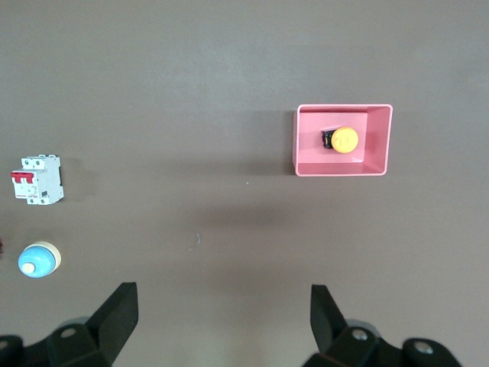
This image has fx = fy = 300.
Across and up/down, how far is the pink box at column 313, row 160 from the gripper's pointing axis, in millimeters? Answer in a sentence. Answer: Aligning the claw with the pink box at column 313, row 160 in the end effector's frame takes 133 millimeters right and 61 millimeters up.
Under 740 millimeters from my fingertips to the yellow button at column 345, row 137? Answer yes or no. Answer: Yes
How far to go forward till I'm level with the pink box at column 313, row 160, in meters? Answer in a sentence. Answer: The approach depth from the fingertips to the pink box at column 313, row 160 is about 0.369 meters.
